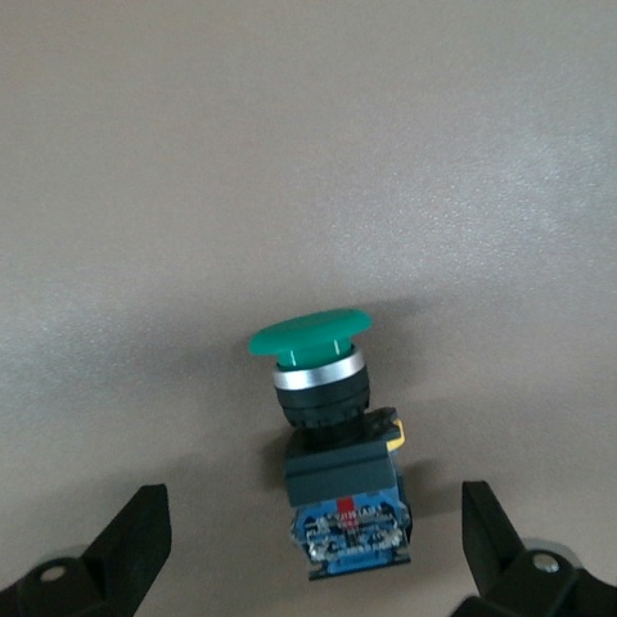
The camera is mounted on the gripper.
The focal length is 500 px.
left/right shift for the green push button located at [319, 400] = Right 0.2 cm.
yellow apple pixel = Not in the image.
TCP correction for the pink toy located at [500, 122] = No pink toy in view.
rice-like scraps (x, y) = Not in the image.
